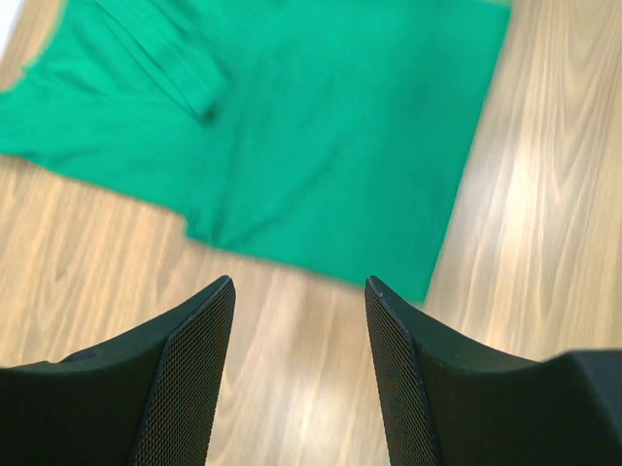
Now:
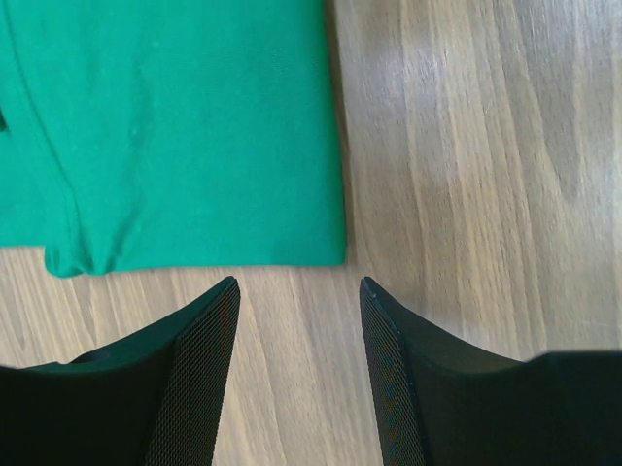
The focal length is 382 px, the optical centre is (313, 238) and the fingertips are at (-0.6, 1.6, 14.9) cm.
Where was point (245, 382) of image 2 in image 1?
[298, 365]
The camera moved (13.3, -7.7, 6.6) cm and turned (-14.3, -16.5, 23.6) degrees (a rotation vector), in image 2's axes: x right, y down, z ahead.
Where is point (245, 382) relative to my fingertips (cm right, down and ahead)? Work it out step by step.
Match in image 1: (298, 365)
Lens distortion: small
With the camera's turn undone = (298, 365) rotated by (14.3, 16.5, -23.6) degrees = (439, 243)
Parallax in x = 439 - 245 = 194 px
Pixels from centre = 439 - 313 = 126 px
Depth = (focal length × move right - pixels from centre × move ahead) / parallax = (382 × 13.3 - 126 × 6.6) / 194 = (5080.6 - 831.6) / 194 = 4249 / 194 = 21.9 cm
Right of the camera = (x - centre x) × depth / focal length = (245 - 313) × 21.9 / 382 = -3.9 cm
Down from the camera = (y - centre y) × depth / focal length = (382 - 238) × 21.9 / 382 = 8.3 cm
Offset = (right, down, depth) - fingertips = (-3.9, 8.3, 21.9) - (-0.6, 1.6, 14.9) = (-3.3, 6.7, 7.0) cm
Between the fingers? no
